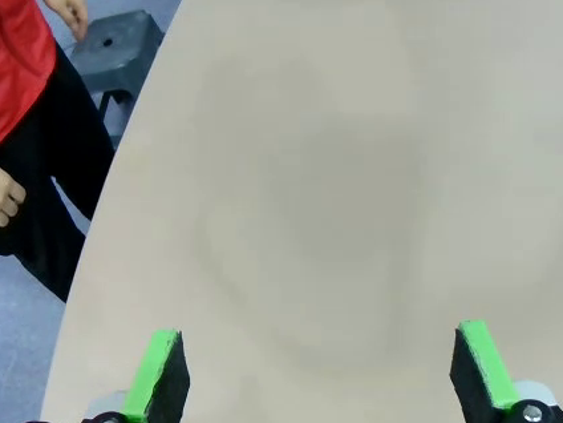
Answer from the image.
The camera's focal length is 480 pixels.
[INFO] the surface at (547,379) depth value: 0.367 metres
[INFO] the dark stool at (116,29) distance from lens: 1.421 metres
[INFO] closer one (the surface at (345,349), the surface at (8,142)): the surface at (345,349)
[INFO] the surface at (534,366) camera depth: 0.376 metres
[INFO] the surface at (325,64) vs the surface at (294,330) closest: the surface at (294,330)
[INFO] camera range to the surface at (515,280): 0.415 metres
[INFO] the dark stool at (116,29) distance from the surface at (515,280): 1.417 metres
